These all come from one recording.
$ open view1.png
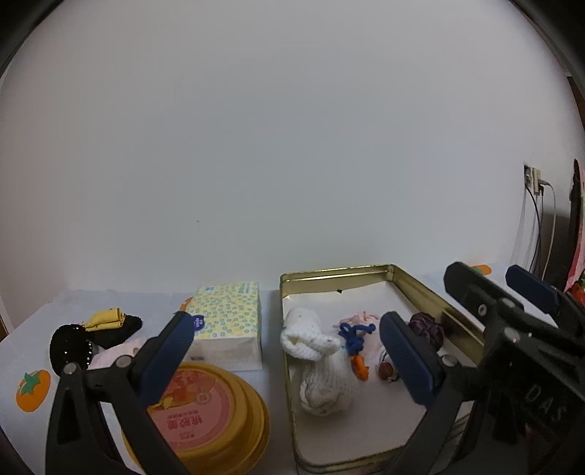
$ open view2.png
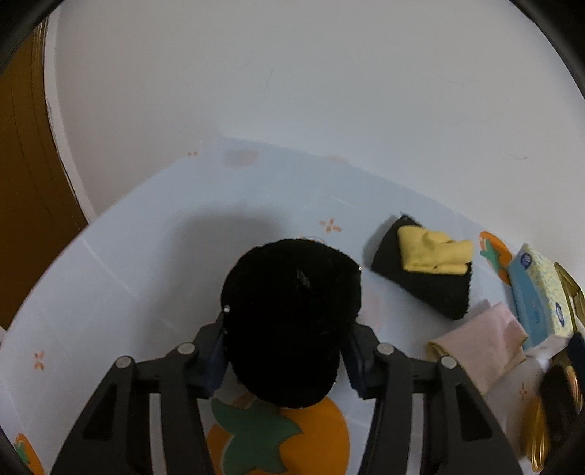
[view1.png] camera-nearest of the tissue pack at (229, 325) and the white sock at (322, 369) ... The white sock
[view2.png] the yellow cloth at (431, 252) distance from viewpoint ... 156mm
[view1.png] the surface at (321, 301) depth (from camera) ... 360mm
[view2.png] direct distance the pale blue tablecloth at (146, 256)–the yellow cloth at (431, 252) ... 240mm
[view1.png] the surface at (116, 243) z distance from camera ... 386mm
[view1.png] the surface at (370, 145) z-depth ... 351mm
